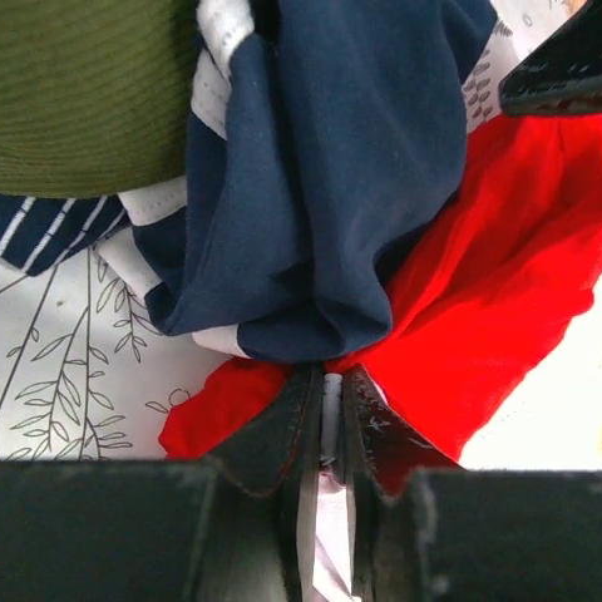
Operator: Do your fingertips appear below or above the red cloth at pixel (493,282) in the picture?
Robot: In the picture, the fingertips are below the red cloth at pixel (493,282).
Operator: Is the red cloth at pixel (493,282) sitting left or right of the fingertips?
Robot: Looks like right.
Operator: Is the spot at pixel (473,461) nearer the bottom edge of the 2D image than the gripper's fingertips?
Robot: Yes.
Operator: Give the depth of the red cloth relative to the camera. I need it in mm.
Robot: The red cloth sits about 174 mm away.
